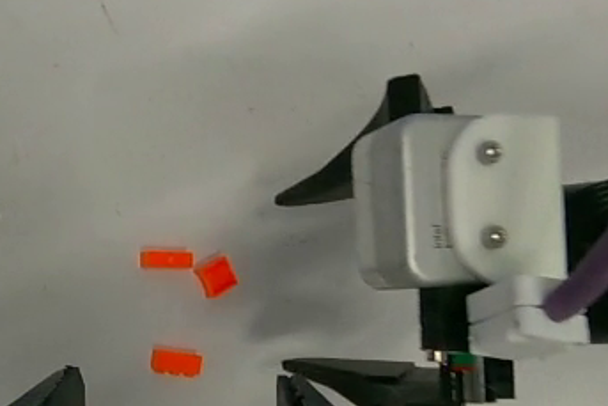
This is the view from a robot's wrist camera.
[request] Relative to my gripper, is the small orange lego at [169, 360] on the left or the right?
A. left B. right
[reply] A.
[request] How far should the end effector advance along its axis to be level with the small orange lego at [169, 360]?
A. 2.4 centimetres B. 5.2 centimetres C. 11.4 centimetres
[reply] C.
